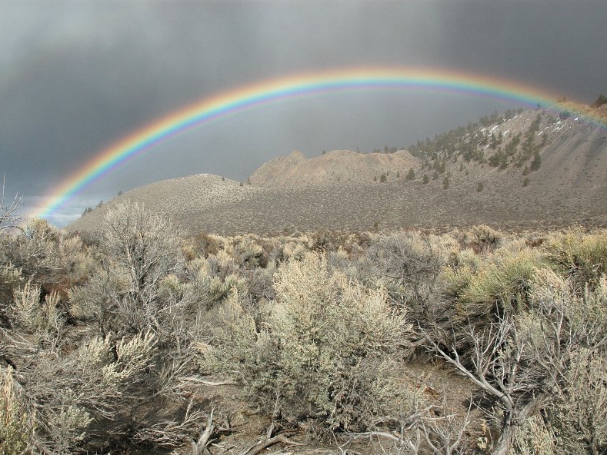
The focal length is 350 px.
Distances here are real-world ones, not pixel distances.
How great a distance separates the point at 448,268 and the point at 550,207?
50.2 metres

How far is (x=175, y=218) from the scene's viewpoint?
57402 millimetres

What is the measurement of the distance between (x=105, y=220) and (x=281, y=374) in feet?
18.5

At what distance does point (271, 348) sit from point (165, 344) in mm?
2718

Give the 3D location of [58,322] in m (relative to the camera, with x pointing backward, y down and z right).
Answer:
(-5.54, 1.59, -4.11)

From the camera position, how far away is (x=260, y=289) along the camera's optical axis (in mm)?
9947

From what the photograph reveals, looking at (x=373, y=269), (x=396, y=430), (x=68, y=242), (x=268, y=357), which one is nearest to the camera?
(x=396, y=430)

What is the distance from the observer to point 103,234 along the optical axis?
7.55 metres

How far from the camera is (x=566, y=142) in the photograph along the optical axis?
76.6 m

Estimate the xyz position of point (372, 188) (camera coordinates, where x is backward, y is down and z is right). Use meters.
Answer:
(-69.58, -7.57, 13.30)

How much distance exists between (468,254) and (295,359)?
9.20m

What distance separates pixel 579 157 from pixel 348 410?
270 ft

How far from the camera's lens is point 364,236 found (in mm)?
26859

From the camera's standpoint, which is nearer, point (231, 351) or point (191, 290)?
point (231, 351)

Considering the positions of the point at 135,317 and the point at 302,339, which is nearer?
the point at 302,339

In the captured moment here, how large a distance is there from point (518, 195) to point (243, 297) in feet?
198

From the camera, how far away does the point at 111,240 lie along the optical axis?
22.6 ft

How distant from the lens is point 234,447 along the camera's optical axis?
402 centimetres

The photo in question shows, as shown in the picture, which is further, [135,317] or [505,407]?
[135,317]

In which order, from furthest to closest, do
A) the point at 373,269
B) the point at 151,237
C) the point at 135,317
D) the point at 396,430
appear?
the point at 373,269 > the point at 151,237 > the point at 135,317 > the point at 396,430

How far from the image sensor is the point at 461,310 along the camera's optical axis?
6.45 m

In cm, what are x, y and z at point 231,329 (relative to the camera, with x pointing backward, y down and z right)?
(-513, 152, -108)

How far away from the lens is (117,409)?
3.93m
